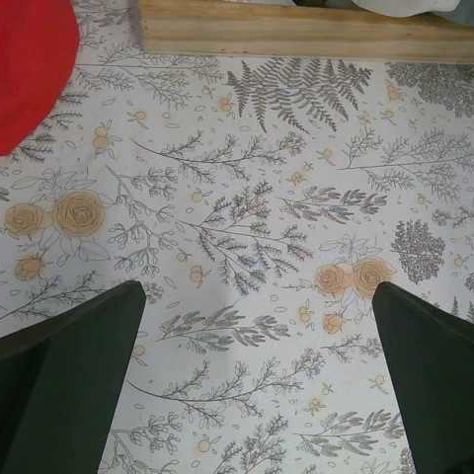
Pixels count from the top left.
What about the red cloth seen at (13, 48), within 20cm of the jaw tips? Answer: no
